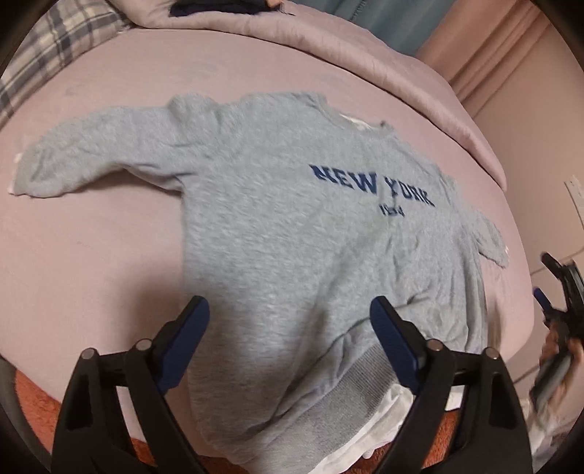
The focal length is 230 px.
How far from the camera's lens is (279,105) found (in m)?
0.276

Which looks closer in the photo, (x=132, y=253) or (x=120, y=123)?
(x=132, y=253)

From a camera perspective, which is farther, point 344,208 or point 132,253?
point 344,208

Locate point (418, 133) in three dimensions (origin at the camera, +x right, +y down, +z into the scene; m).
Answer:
(0.307, -0.260, 0.444)

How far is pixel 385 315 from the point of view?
0.090m

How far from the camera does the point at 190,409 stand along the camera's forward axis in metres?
0.107

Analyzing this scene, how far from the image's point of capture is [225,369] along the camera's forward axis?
4.83 inches

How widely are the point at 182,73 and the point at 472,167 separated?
0.827 metres

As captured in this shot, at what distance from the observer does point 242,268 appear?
0.157 metres

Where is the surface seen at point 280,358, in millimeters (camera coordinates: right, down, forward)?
(-9, 83, 140)

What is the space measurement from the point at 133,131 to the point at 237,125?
124 millimetres

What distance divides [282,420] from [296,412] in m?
0.012

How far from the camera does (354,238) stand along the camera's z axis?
211mm

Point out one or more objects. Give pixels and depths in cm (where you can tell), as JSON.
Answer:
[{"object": "bed", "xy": [91, 255]}, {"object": "grey sweatshirt", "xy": [292, 237], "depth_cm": 18.6}, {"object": "white garment", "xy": [380, 434]}, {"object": "puffy quilted duvet", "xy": [365, 47]}, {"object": "plaid pillow", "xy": [55, 40]}]

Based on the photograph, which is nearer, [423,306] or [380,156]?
[423,306]

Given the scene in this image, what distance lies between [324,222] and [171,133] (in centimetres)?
18.9

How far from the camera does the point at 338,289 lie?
17.9 cm

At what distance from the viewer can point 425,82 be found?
0.665 m
